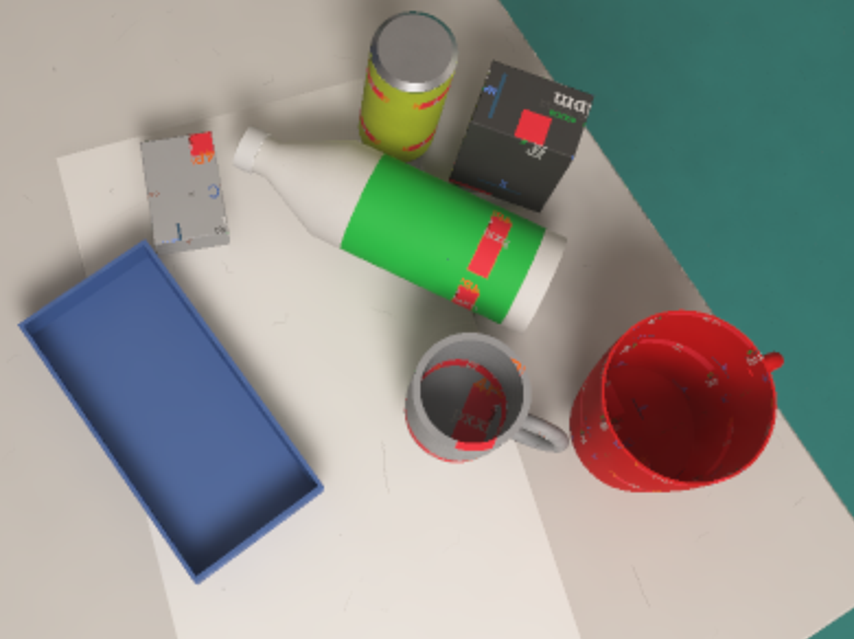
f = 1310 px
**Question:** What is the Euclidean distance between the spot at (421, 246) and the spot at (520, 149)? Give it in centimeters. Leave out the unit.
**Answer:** 9

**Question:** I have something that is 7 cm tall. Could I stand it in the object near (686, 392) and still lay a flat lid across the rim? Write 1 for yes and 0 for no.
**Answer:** 1

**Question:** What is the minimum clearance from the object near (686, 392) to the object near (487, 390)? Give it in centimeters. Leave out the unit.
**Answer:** 1

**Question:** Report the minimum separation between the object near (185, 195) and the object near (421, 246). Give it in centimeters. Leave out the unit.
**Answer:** 1

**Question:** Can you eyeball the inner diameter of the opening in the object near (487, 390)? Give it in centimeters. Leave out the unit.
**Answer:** 6

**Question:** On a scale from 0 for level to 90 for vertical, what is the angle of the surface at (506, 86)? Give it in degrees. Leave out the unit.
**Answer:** 0

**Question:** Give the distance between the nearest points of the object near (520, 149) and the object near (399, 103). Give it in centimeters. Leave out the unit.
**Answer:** 2

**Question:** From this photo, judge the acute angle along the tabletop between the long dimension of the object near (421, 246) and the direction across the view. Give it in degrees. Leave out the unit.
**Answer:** 25

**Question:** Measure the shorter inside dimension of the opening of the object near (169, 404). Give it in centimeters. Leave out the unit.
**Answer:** 9

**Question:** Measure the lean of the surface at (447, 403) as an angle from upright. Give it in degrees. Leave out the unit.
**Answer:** 90

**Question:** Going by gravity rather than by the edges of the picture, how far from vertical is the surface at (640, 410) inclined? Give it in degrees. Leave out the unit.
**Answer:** 90

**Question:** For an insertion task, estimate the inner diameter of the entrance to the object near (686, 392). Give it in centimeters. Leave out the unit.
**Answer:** 10

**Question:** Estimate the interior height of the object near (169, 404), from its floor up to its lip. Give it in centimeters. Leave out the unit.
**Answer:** 3

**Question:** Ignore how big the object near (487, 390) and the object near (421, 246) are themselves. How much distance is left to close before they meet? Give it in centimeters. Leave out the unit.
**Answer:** 2

